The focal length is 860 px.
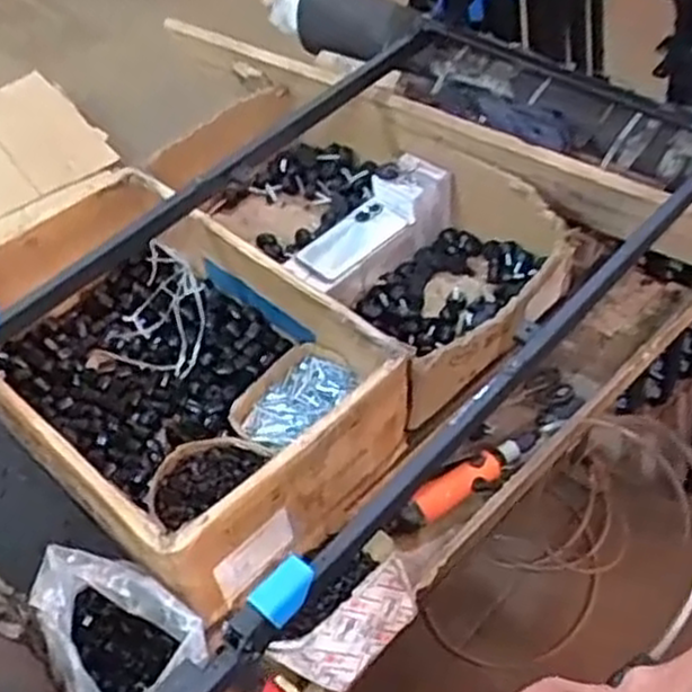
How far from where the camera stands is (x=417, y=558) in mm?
1013

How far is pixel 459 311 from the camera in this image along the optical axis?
1.17 m

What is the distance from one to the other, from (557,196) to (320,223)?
14.65 inches

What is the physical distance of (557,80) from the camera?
3.955 ft

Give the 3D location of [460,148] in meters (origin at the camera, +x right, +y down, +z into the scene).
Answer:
(0.164, -0.283, 1.242)

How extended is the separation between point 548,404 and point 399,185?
0.38 m

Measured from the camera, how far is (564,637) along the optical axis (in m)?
1.57

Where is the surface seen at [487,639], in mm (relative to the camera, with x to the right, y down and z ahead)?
(265, 549, 1584)

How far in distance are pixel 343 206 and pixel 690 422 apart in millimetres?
988

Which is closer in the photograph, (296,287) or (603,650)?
(296,287)

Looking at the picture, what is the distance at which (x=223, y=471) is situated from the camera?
0.98 metres

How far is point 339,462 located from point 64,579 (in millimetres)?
305

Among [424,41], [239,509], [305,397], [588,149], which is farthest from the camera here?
[424,41]

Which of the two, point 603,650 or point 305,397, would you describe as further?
point 603,650

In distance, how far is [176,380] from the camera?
1138mm

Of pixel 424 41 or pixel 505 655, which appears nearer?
pixel 424 41

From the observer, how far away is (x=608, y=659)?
1.55 metres

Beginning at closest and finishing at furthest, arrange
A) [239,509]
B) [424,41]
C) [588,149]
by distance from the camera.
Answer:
[239,509], [588,149], [424,41]

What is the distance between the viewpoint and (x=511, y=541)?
170.6 centimetres

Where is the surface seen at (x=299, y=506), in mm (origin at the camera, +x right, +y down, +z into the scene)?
(-51, 175, 928)

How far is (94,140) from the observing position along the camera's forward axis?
2619mm

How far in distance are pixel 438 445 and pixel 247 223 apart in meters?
0.69

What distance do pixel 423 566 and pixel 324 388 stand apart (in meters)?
0.24
